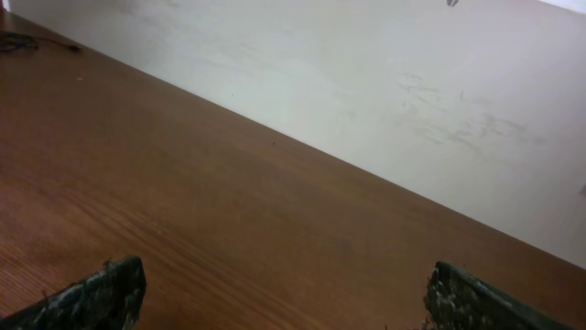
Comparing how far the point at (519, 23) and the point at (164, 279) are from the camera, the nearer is the point at (164, 279).
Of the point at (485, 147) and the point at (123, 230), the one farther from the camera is the point at (485, 147).
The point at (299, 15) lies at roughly 56.3 cm from the camera.
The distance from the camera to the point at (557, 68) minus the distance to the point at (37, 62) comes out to -13.0 cm.
